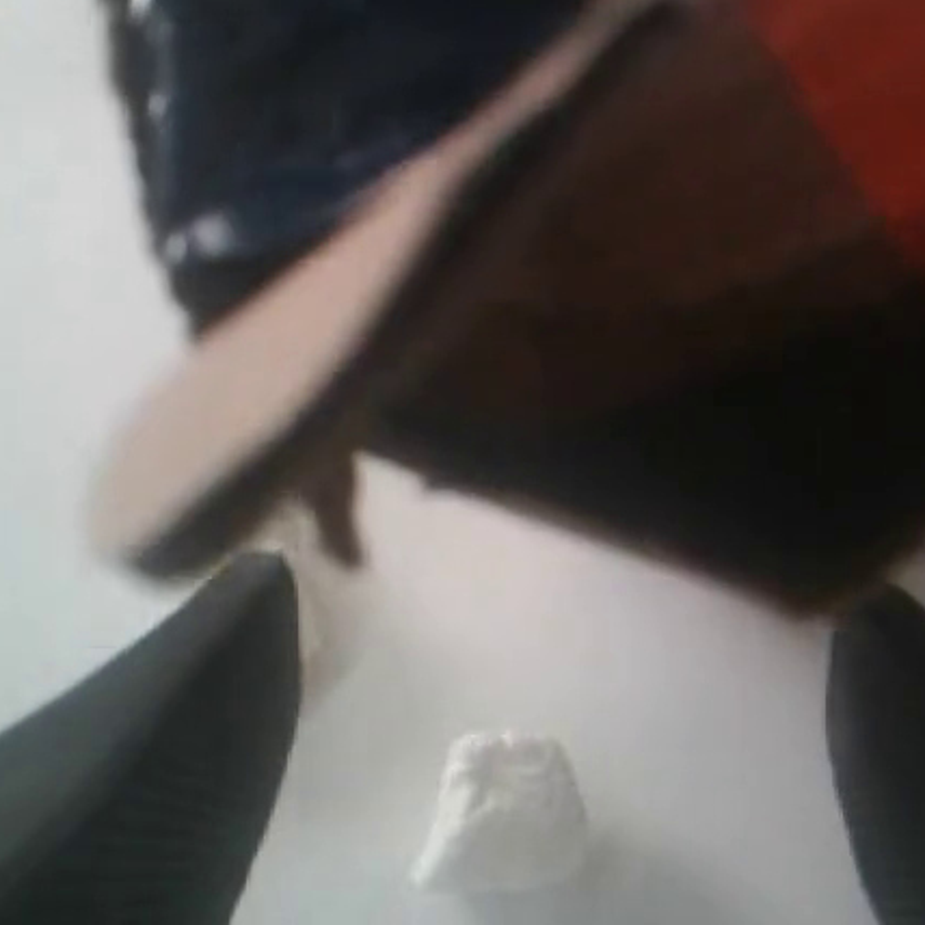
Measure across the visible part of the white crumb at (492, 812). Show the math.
Real size: about 2.2 cm
Edge pixels: (435, 812), (584, 812)
Size in the image = 584 - 435 = 149 px
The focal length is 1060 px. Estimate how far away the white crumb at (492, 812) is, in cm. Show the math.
Depth = focal length * real size / size in the image = 1060 * 2.2 / 149 = 15.7 cm
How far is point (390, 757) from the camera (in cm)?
17.2
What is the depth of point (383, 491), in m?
0.211
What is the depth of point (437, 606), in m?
0.192
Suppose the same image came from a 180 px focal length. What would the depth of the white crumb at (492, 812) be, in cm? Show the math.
Depth = focal length * real size / size in the image = 180 * 2.2 / 149 = 2.7 cm
